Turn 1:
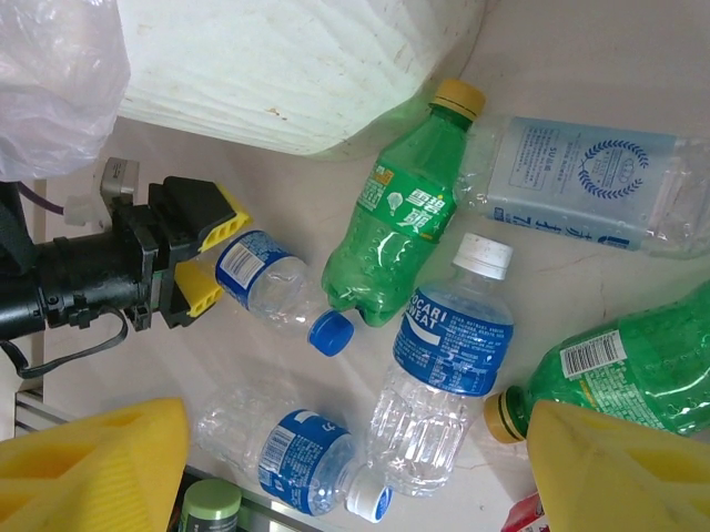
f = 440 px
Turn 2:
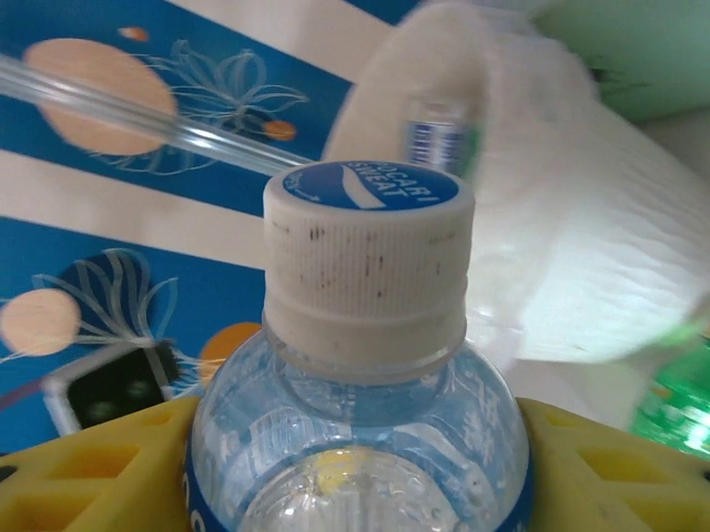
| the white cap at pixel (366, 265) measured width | 33 millimeters |
